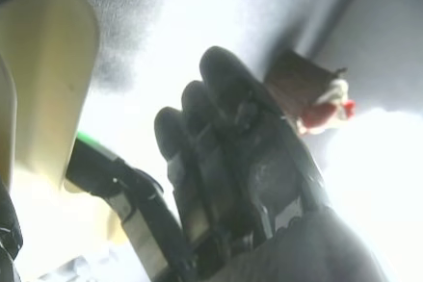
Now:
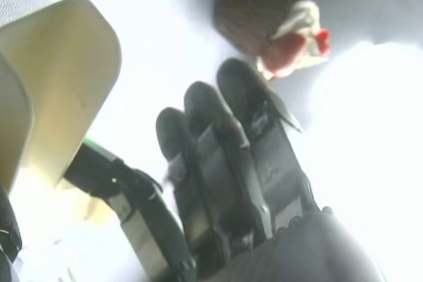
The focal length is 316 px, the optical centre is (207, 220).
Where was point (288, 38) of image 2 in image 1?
[323, 106]
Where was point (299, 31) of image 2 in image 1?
[332, 101]
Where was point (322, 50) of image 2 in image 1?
[348, 116]
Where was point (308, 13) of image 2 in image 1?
[340, 88]
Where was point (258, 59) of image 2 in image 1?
[299, 119]
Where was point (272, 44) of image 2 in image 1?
[311, 109]
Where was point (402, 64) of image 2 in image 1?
[408, 129]
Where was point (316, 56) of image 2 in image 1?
[343, 120]
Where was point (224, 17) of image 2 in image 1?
[273, 84]
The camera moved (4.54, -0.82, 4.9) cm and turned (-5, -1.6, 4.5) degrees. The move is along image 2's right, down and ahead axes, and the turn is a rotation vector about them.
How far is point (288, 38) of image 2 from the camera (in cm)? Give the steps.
Match in image 1: (323, 106)
Lens distortion: small
Without the rotation = (323, 106) rotated by (5, 1.6, -4.5) degrees = (327, 63)
Disparity in x = 327 − 288 = 39 px
Pixels from centre = 327 − 207 = 120 px
Depth = (focal length × move right − pixels from centre × move ahead) / disparity = (316 × 4.54 − 120 × 4.9) / 39 = (1434.64 − 588) / 39 = 846.64 / 39 = 21.7 cm
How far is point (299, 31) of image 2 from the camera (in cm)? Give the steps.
Match in image 1: (332, 101)
Lens distortion: small
Without the rotation = (332, 101) rotated by (5, 1.6, -4.5) degrees = (336, 56)
Disparity in x = 336 − 299 = 37 px
Pixels from centre = 336 − 207 = 129 px
Depth = (focal length × move right − pixels from centre × move ahead) / disparity = (316 × 4.54 − 129 × 4.9) / 37 = (1434.64 − 632.1) / 37 = 802.54 / 37 = 21.7 cm
